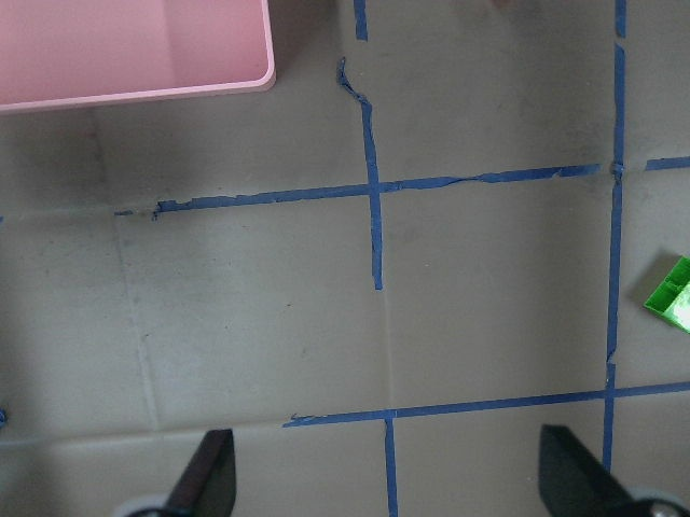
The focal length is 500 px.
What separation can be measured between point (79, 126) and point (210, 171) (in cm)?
12.6

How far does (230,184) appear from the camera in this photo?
0.479 m

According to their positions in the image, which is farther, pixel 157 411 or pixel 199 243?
pixel 157 411

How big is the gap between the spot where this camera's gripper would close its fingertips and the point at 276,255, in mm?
349

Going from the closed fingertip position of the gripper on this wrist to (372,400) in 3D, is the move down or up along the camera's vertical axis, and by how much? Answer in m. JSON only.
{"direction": "down", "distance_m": 0.092}

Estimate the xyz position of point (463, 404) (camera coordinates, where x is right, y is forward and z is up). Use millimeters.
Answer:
(123, 532, -155)

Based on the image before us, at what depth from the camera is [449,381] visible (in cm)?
52.6

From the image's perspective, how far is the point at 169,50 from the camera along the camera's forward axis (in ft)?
1.479

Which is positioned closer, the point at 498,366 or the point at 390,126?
the point at 390,126

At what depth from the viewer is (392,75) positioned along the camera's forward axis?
1.517 ft

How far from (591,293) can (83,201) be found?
510mm

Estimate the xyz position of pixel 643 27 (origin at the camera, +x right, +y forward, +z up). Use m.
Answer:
(0.273, 0.459, 0.214)

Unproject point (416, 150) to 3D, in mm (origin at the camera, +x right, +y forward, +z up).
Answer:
(66, 477, 103)

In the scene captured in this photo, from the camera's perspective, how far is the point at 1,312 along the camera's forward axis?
499mm

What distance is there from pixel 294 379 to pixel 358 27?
0.348m

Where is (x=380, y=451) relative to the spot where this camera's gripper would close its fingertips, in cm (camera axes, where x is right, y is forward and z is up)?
(2.4, 38.1, -15.1)

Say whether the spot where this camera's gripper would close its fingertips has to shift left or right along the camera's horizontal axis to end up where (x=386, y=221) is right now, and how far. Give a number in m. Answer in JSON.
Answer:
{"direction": "right", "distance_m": 0.027}

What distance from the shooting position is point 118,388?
51.9cm

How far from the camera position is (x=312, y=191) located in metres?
0.482

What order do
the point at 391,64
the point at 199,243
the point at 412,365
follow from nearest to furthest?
the point at 391,64
the point at 199,243
the point at 412,365

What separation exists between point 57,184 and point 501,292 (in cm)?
44.5

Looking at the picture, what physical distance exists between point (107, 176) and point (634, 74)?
1.658 ft

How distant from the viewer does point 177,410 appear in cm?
52.6

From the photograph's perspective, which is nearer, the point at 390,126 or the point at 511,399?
the point at 390,126

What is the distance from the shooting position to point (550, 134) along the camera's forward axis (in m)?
0.477

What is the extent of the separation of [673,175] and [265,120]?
15.67 inches

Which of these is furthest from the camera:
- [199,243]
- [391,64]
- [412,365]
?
[412,365]
